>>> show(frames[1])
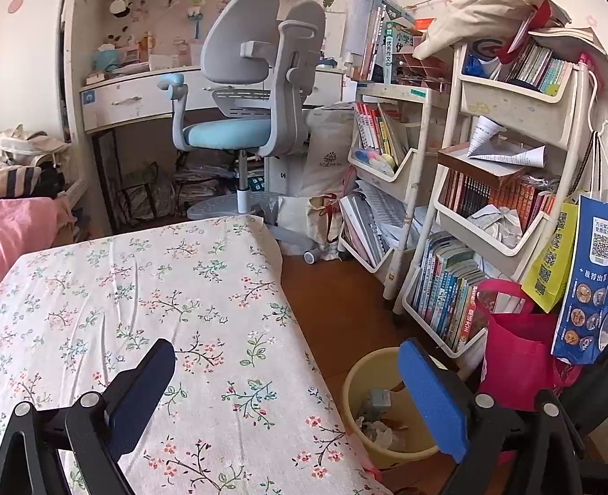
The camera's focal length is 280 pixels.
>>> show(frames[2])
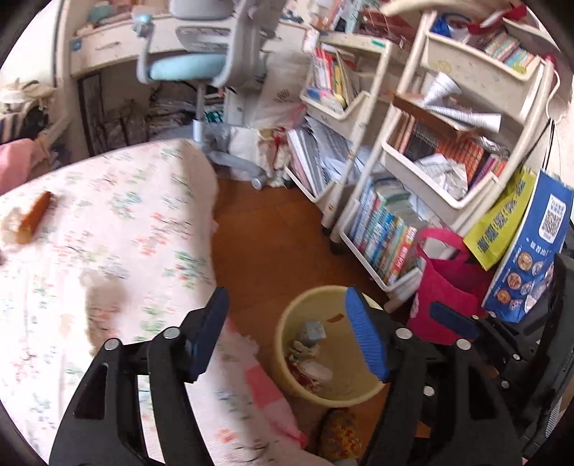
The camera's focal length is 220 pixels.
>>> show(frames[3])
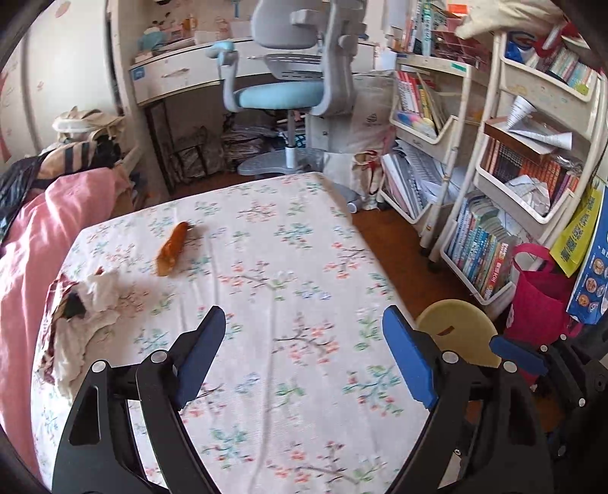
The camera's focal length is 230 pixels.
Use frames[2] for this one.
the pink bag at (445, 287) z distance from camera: 35.0 cm
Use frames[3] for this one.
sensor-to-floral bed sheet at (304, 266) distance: 25.8 cm
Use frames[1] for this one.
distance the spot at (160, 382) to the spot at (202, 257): 31.0 cm
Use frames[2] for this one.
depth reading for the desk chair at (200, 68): 44.6 cm
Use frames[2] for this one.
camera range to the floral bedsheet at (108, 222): 18.2 cm
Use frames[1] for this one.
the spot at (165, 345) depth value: 9.7 cm
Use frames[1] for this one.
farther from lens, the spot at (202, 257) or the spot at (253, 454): the spot at (202, 257)
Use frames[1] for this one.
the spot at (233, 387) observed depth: 21.5 cm
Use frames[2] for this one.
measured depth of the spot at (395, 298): 57.5 cm
